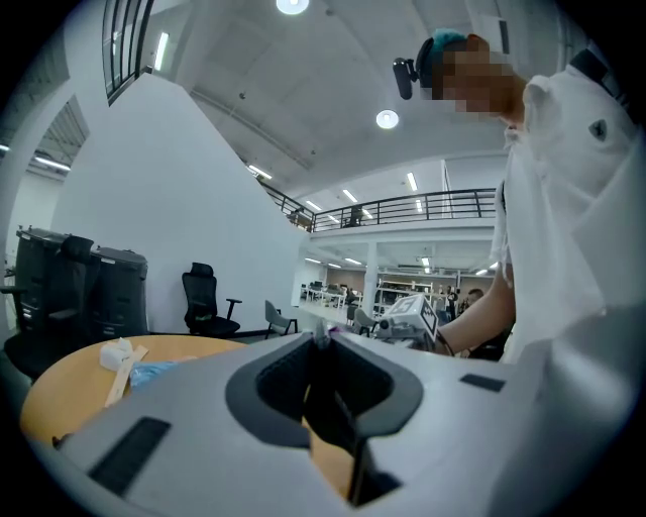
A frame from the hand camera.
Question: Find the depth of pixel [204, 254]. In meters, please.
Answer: Its depth is about 1.778 meters.

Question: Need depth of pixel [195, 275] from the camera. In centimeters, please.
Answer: Its depth is about 158.9 centimeters.

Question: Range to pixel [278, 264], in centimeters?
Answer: I'd estimate 279.4 centimeters.

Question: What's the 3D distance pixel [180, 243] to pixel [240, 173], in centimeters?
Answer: About 141.6 centimeters apart.

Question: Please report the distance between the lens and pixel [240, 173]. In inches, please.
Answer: It's about 83.2 inches away.

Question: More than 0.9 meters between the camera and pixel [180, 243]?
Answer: yep

